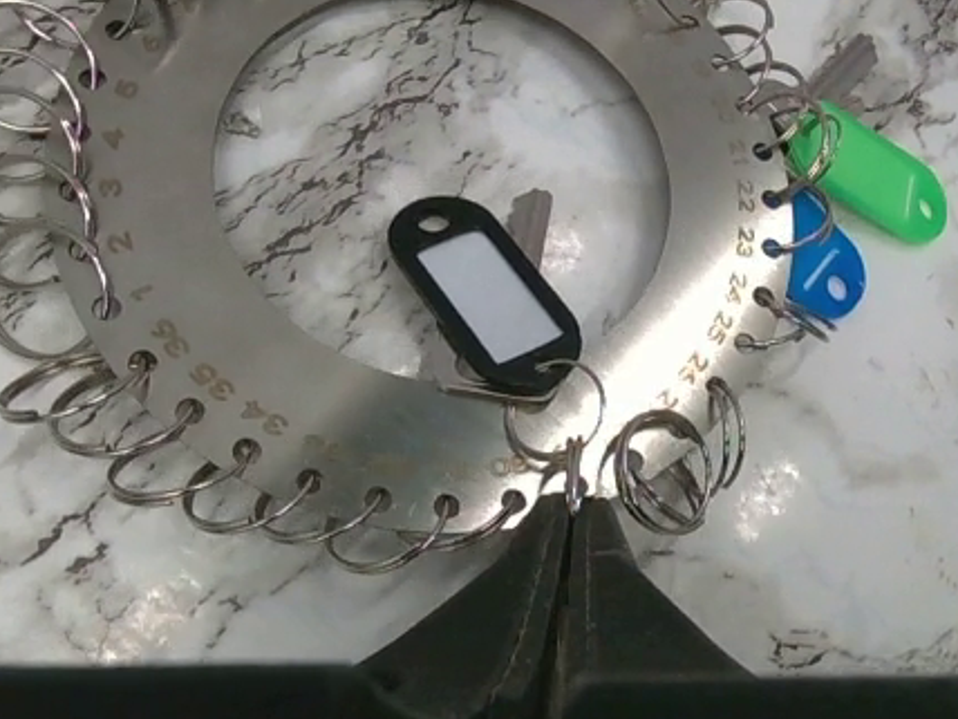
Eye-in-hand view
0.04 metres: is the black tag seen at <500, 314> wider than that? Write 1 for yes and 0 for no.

0

